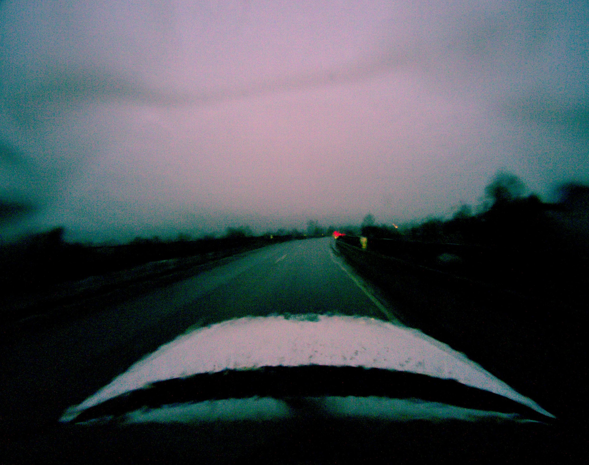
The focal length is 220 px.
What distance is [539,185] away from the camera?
2244 centimetres

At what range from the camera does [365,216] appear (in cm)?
1047

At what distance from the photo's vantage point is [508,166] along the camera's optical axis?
66.6ft

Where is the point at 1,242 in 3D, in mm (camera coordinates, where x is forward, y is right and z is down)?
(5348, -7225, 274)

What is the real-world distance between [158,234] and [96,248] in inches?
84.3

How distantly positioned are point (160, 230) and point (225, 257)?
441 centimetres

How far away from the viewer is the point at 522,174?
65.2 ft

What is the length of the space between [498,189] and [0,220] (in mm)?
31082

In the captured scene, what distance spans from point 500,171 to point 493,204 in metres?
3.06

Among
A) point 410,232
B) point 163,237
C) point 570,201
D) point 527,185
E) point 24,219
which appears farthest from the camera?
point 410,232

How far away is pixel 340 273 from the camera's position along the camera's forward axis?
26.6 feet

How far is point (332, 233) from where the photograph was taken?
29014 millimetres

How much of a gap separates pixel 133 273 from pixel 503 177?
94.6 ft

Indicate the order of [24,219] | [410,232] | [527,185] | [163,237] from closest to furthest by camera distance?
[163,237] → [527,185] → [24,219] → [410,232]

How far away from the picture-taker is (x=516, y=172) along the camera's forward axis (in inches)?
800

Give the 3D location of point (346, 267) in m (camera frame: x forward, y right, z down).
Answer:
(9.68, 2.09, 1.57)

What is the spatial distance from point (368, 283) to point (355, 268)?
1854 mm

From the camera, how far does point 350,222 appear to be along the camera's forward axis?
35.0ft

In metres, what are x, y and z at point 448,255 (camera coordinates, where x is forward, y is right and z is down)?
(5.98, 4.06, 0.64)

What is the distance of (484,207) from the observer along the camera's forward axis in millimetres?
21446

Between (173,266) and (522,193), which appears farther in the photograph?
(522,193)

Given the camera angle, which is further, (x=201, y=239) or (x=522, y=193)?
(x=522, y=193)
